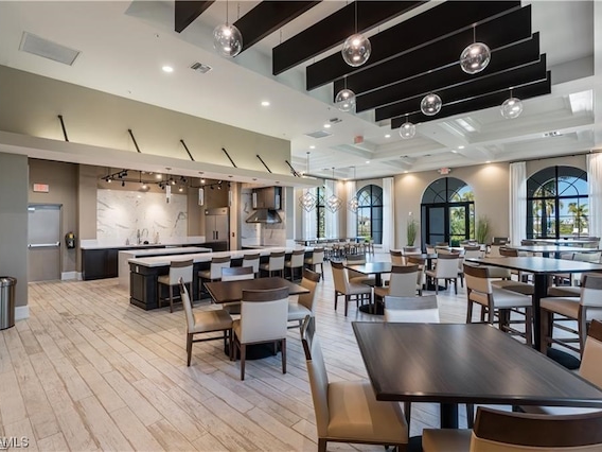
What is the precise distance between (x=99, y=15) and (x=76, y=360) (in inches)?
152

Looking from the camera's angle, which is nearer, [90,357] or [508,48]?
[90,357]

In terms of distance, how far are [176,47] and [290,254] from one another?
4.94 m

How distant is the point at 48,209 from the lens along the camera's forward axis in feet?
28.6

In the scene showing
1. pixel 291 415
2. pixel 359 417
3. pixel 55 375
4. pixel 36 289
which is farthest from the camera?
pixel 36 289

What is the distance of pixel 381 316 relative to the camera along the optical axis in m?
5.31

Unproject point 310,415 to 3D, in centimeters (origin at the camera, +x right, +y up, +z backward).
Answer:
(7, -153, -258)

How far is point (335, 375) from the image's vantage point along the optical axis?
10.6 ft

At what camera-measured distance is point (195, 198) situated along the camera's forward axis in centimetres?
1174

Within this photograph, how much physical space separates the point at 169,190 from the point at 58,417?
5.52m

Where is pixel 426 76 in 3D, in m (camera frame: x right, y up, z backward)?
(2.01, 2.39, -5.13)

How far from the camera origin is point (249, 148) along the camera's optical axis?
822cm

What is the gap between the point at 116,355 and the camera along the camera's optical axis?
147 inches

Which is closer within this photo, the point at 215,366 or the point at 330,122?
the point at 215,366

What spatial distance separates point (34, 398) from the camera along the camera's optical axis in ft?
9.23

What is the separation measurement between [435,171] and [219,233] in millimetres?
9495

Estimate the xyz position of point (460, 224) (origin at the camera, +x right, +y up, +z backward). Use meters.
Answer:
(6.65, 0.07, -13.37)

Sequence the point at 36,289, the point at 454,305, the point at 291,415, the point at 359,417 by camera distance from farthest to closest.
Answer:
the point at 36,289, the point at 454,305, the point at 291,415, the point at 359,417

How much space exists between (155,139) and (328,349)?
5.36 meters

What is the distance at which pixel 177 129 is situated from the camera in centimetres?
687

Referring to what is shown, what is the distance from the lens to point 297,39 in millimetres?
4292

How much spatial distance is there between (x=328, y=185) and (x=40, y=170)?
38.1 ft
